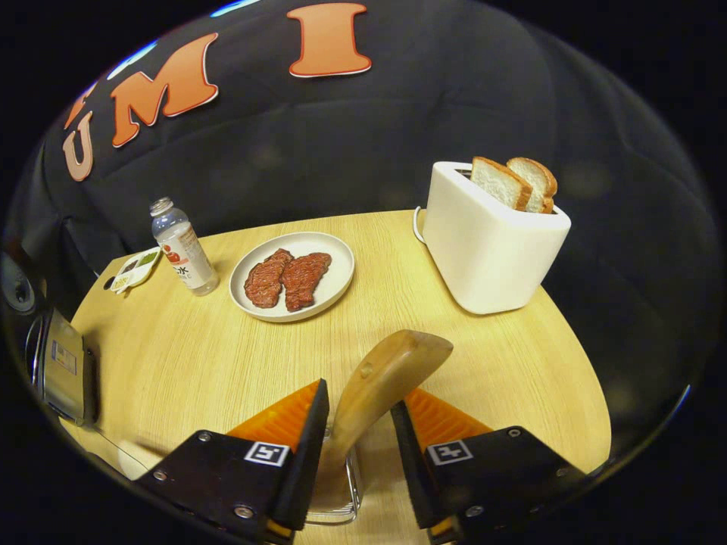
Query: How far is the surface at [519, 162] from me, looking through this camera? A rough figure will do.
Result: 23 cm
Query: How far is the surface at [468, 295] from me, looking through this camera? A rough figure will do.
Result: 28 cm
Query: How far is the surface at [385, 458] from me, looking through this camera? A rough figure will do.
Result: 17 cm
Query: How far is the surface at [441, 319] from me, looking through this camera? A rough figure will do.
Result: 30 cm
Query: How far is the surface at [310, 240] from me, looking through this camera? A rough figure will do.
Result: 43 cm
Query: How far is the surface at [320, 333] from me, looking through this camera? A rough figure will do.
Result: 30 cm
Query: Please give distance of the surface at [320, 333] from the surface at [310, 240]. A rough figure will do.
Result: 21 cm
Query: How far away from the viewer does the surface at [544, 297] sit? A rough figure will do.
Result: 31 cm
